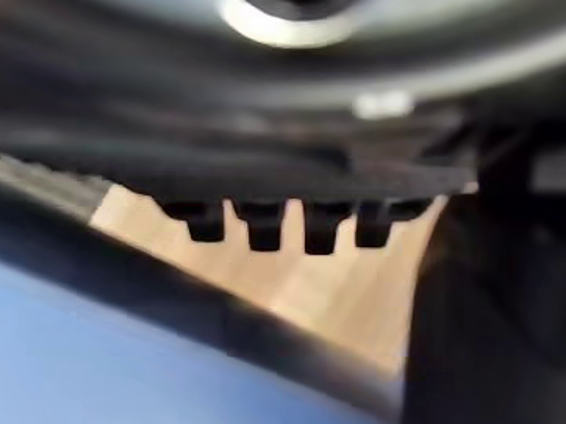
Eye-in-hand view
Query: Estimate the real-world distance between the surface at 257,334 and the surface at 361,25. (in centimeters)
Result: 5.7 cm
Query: Between the surface at 63,355 and the surface at 361,25, which is nearer the lens?
Result: the surface at 361,25
Query: How far from the surface at 238,79 is the surface at 33,304? (in centimeters)
Result: 4.8 cm
Query: how far away is the surface at 257,334 from the camera in this shot
(in centimeters)
Result: 8.1 cm
Query: At what distance from the camera does the surface at 33,304 appear? (in centimeters)
Result: 6.7 cm
Query: How far is the surface at 385,104 from where the picture was taken? (in centimeters)
Result: 4.3 cm
Query: What's the camera depth reading for the surface at 238,79? (in centimeters)
Result: 4.2 cm
